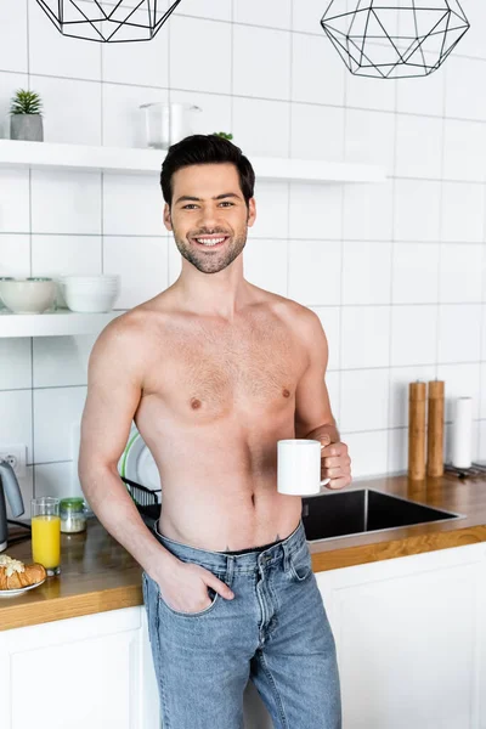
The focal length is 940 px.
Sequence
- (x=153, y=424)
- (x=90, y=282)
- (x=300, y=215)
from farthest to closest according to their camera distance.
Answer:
(x=300, y=215) > (x=90, y=282) > (x=153, y=424)

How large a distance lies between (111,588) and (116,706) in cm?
25

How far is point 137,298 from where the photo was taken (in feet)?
8.12

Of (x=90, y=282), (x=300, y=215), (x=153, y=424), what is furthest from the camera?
(x=300, y=215)

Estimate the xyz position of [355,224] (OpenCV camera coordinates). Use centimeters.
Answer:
(33, -42, 278)

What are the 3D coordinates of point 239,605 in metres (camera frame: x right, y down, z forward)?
(-0.01, 0.45, 1.77)

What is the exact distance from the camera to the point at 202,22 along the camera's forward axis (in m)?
2.48

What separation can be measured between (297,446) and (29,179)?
1035 mm

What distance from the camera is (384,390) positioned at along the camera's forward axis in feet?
9.49

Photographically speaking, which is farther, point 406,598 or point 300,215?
point 300,215

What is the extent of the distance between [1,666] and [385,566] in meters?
0.91

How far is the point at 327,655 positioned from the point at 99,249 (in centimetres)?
116

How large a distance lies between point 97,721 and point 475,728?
3.59 ft

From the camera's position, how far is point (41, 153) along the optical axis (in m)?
2.12

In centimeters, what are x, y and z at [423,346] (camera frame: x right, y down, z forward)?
(57, -6, 295)

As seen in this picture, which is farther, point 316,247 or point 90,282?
point 316,247

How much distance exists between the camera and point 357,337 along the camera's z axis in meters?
2.83

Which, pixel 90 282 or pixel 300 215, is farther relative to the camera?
pixel 300 215

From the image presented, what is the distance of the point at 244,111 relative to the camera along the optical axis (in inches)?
101

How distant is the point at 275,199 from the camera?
8.67ft

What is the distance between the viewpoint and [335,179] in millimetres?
2492

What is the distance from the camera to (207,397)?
181 centimetres

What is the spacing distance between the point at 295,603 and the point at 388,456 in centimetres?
115
